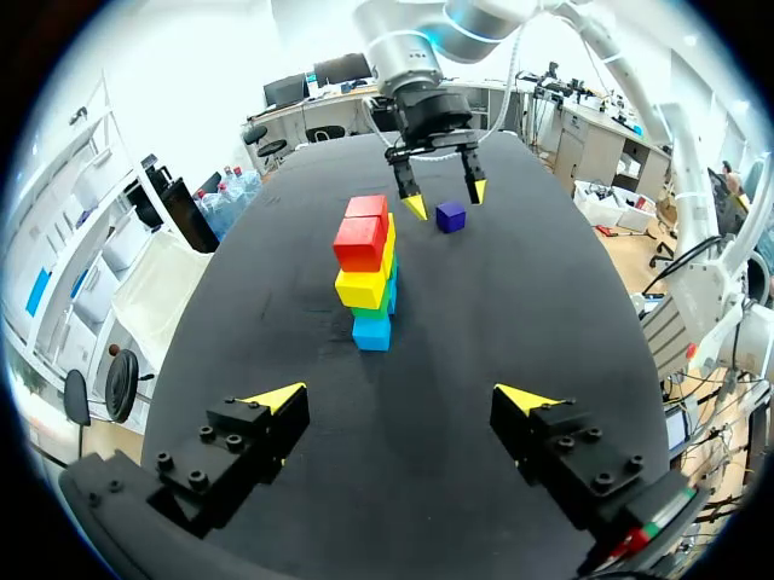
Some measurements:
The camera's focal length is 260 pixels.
Imagine walking toward the camera from a point far beyond both objects along its line of sight. Which would you reach first, the purple cube at pixel 450,214 or the red cube at pixel 358,244? The purple cube
After applying np.flipud to the image, which would appear lower, the blue cube at pixel 369,331 or the purple cube at pixel 450,214? The purple cube
